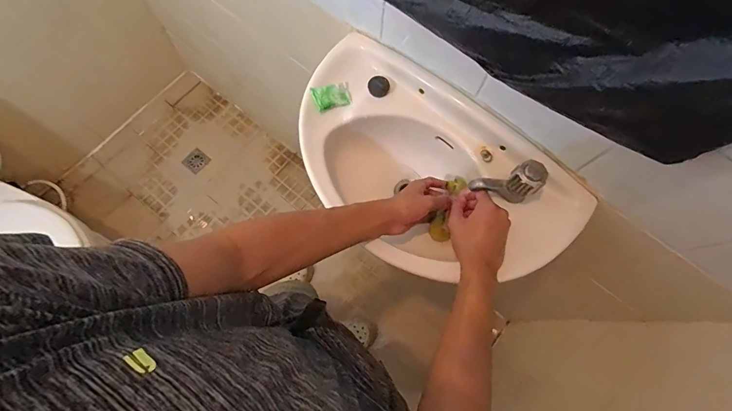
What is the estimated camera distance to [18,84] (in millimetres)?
1382

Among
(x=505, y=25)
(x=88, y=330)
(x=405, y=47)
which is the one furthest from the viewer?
(x=405, y=47)

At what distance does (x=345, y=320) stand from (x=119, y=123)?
54.63 inches

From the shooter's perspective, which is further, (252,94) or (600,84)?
(252,94)

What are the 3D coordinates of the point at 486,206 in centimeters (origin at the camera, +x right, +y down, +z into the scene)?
(18.5, 0.2, 57.7)

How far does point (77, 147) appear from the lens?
5.464ft

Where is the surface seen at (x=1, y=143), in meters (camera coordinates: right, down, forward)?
(-1.358, -0.231, 1.403)

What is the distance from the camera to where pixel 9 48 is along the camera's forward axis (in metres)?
1.269

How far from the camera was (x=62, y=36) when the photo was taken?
135.9cm

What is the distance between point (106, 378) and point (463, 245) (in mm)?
466

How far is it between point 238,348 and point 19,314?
0.149 m

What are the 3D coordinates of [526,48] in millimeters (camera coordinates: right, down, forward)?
(184, -180, 432)

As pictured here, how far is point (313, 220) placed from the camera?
48.0cm

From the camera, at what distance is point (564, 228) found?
1.953 ft

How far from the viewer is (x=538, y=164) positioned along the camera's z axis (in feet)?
1.801

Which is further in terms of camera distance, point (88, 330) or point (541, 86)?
point (541, 86)

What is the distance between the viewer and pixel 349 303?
1564 millimetres

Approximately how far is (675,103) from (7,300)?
51.8 centimetres

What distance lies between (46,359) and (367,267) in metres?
1.468

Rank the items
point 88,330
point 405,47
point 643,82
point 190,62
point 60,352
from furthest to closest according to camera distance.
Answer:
point 190,62
point 405,47
point 643,82
point 88,330
point 60,352

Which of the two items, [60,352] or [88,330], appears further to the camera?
[88,330]

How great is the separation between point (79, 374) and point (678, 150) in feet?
1.783

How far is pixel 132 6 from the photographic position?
1.474 meters
